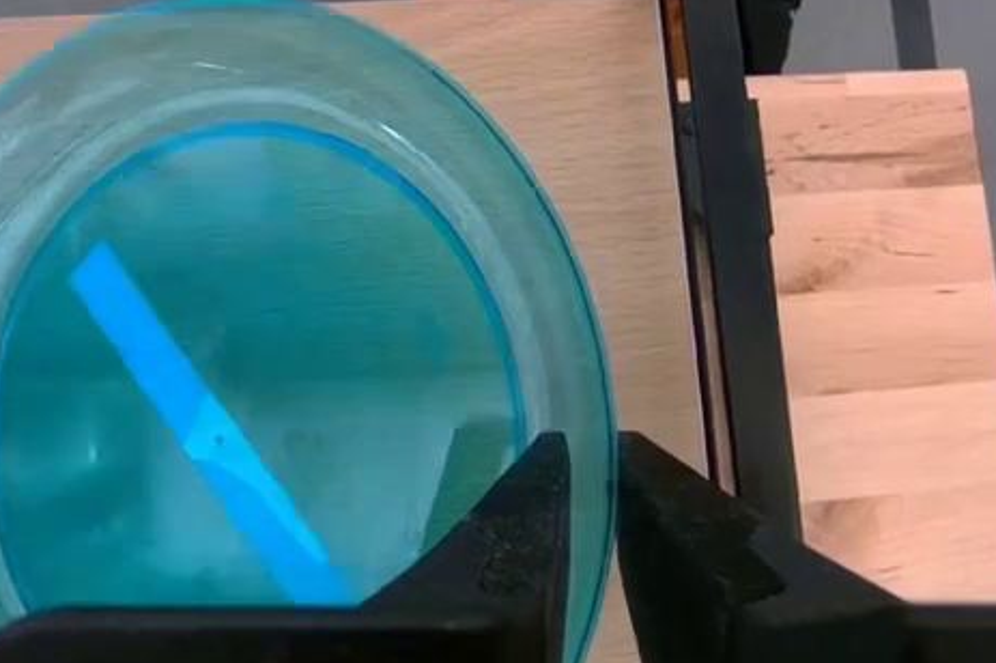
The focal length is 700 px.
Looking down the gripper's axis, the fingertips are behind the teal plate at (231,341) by 4.3 centimeters.
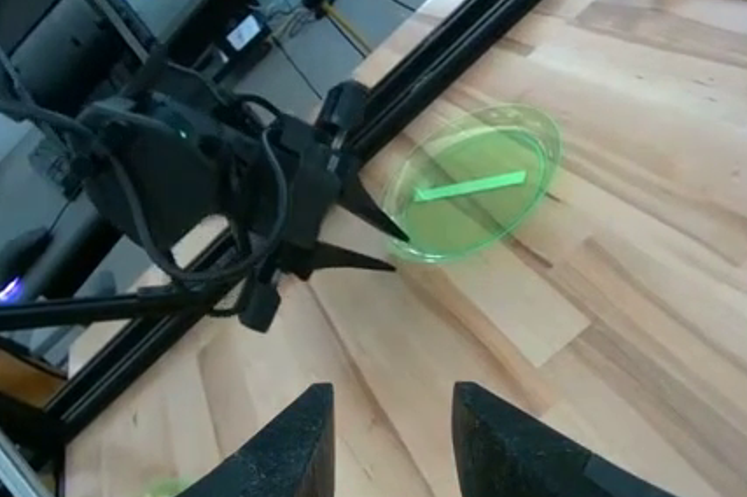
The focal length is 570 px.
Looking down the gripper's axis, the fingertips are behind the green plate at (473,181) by 36.8 centimeters.
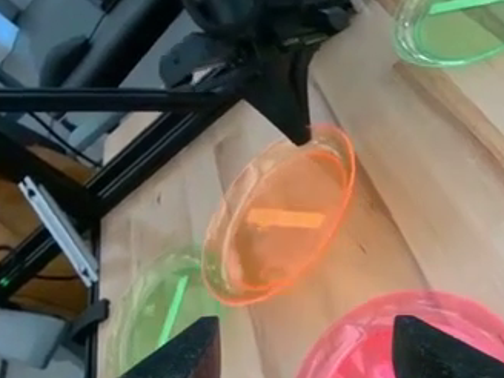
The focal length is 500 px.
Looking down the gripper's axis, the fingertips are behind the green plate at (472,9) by 36.4 centimeters.
